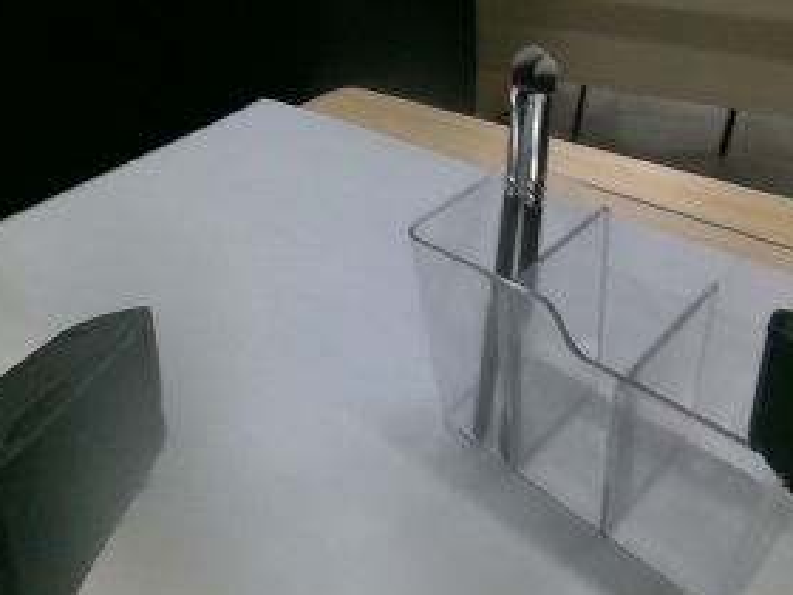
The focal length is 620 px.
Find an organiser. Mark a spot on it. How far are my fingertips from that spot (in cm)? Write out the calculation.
Where the fingertips would meet: pixel (446, 323), depth ≈ 11.2 cm
Organiser: pixel (618, 310), depth ≈ 23.2 cm
Forward = object depth − fingertip depth = 23.2 − 11.2 = 12.0 cm
Right of the fingertips ≈ 7.5 cm
Down from the fingertips ≈ 0.2 cm
Distance = √(forward² + right² + down²) = √(12.0² + 7.5² + 0.2²) = 14.2 cm
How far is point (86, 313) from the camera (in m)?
0.379
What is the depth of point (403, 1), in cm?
113.2
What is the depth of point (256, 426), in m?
0.287
